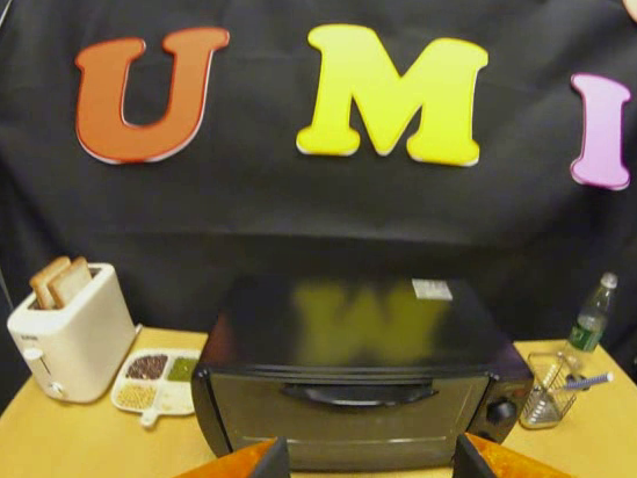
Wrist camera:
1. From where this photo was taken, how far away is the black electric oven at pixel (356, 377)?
291mm from the camera.
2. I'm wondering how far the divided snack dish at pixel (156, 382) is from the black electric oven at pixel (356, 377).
Just about 368mm.
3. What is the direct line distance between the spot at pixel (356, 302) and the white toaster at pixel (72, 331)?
Close to 374mm.
